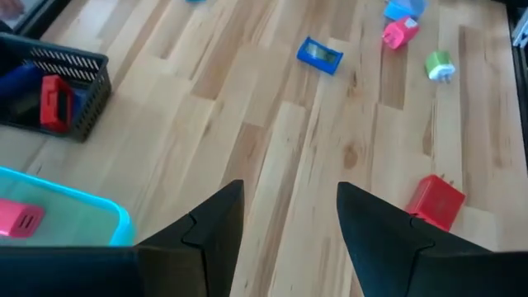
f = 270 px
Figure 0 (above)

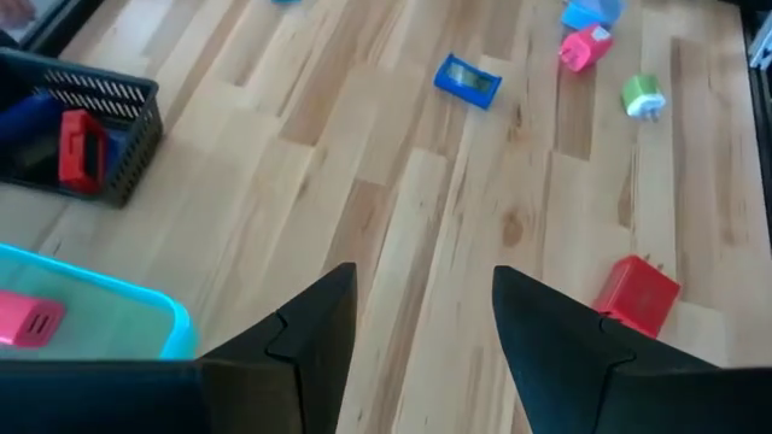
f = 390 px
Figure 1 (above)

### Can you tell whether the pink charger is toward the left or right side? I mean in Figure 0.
left

